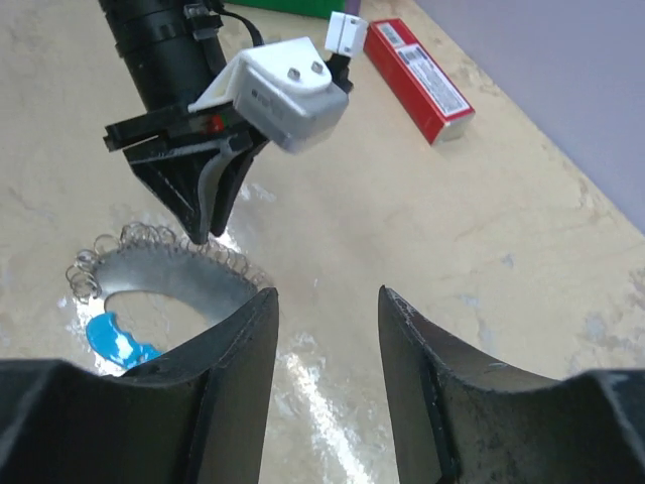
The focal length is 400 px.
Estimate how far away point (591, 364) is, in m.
0.397
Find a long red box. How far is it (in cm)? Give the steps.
Location: (439, 110)
Edges: (396, 94), (437, 63)
Size in the image = sqrt((437 - 396)**2 + (94 - 63)**2) = 51 px
True size ~ 6.2 cm
Depth = focal length * true size / size in the image = 400 * 6.2 / 51 = 48.6 cm
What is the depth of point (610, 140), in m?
0.464
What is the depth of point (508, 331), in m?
0.403
